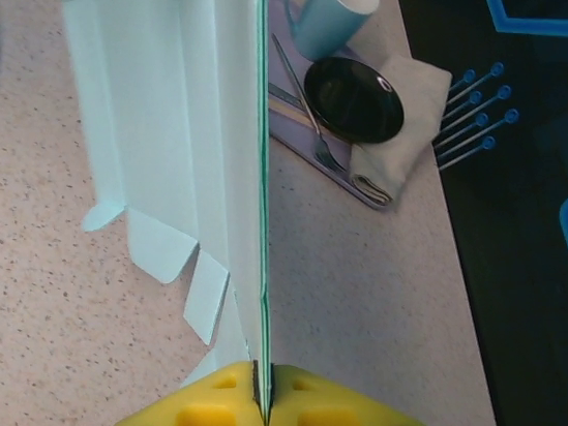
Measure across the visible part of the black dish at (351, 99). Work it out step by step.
True size ≈ 14.9 cm
Opposite edges: (308, 69), (397, 133)
Apparent size = √((397 − 308)² + (133 − 69)²) = 110 px
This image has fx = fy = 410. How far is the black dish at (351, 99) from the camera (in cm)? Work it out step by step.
Distance = focal length × true size / apparent size = 410 × 14.9 / 110 = 55.5 cm
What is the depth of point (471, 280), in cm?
57.1
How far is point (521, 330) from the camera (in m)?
0.505
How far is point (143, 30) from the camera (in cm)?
20.5
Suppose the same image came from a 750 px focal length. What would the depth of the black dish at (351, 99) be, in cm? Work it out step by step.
Distance = focal length × true size / apparent size = 750 × 14.9 / 110 = 101.6 cm
